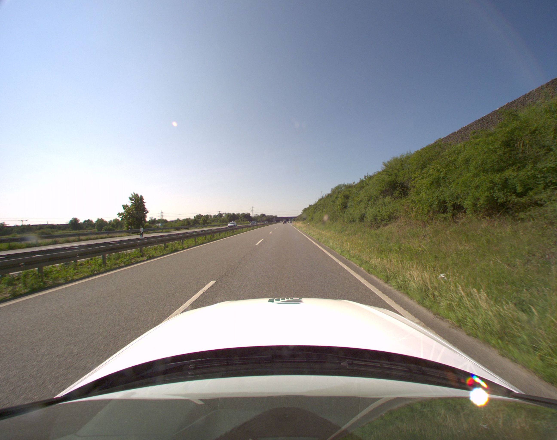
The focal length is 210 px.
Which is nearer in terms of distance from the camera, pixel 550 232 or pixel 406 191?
pixel 550 232

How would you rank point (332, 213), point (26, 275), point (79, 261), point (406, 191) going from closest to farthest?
point (26, 275) < point (79, 261) < point (406, 191) < point (332, 213)

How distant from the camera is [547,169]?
581 cm

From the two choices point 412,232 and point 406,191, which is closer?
point 412,232

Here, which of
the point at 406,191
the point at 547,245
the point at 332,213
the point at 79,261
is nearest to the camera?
the point at 547,245

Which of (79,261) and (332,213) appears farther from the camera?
(332,213)

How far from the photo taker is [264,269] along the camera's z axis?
656 cm

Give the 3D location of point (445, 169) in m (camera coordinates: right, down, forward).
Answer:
(7.56, -2.25, 9.68)

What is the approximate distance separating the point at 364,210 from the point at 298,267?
13538mm

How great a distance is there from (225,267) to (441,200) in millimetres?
9490

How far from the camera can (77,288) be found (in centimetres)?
492

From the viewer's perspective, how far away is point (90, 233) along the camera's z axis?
21.4 metres

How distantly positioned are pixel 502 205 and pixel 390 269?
5.48 meters

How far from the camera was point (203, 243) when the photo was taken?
14.5 meters

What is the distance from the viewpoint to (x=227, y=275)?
5.86 metres

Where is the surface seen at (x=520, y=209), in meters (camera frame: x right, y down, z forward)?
(7.35, -0.28, 6.43)

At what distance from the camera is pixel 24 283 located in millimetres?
5553

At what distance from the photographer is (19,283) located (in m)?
5.64

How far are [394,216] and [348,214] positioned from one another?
7851mm

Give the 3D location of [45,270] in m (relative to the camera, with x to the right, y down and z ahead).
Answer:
(-7.59, 1.63, 6.69)

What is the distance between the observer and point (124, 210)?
109 ft

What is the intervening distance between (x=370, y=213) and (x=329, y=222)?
15.2 meters

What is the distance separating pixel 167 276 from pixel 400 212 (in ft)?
41.1
